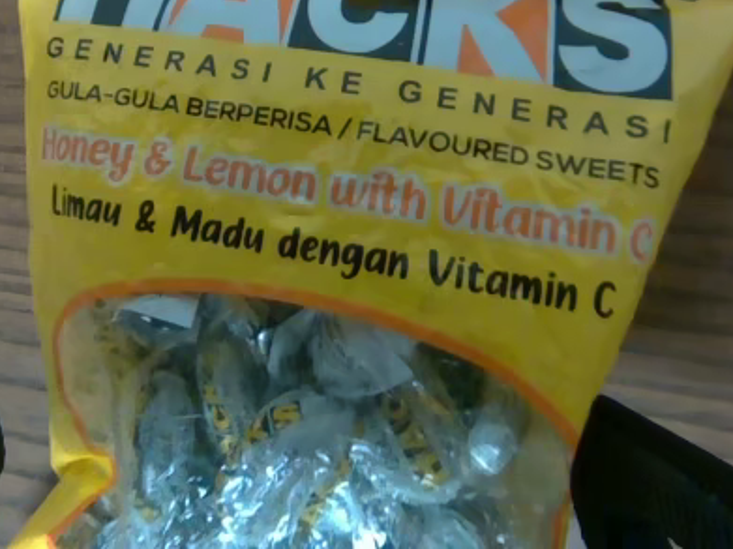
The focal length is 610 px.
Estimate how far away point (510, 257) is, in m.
0.08
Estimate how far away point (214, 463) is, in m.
0.09
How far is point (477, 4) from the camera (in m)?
0.09
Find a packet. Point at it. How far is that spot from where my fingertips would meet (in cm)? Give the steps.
Where the fingertips would meet: at (273, 428), depth ~ 9.5 cm
Packet: at (379, 72), depth ~ 8.4 cm
Ahead = object depth - fingertip depth = 8.4 - 9.5 = -1.1 cm
Right of the fingertips ~ 1.5 cm
Down from the fingertips ~ -5.3 cm
Straight-line distance = sqrt(ahead**2 + right**2 + down**2) = sqrt((-1.1)**2 + 1.5**2 + (-5.3)**2) = 5.6 cm
